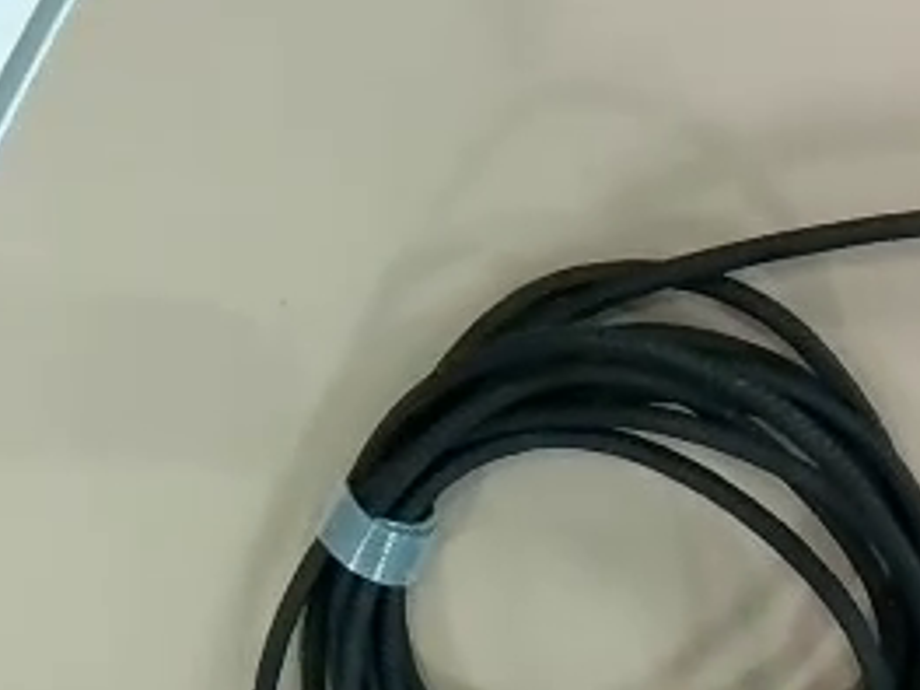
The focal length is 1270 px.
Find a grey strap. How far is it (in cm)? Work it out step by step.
Location: (383, 551)
Edges: (328, 523), (422, 560)
Apparent span = √((422 − 328)² + (560 − 523)²) = 101 px
Physical span ≈ 1.7 cm
Distance = focal length × physical span / apparent span = 1270 × 1.7 / 101 = 21.4 cm
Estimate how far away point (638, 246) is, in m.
0.210
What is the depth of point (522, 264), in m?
0.213
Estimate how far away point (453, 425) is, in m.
0.204
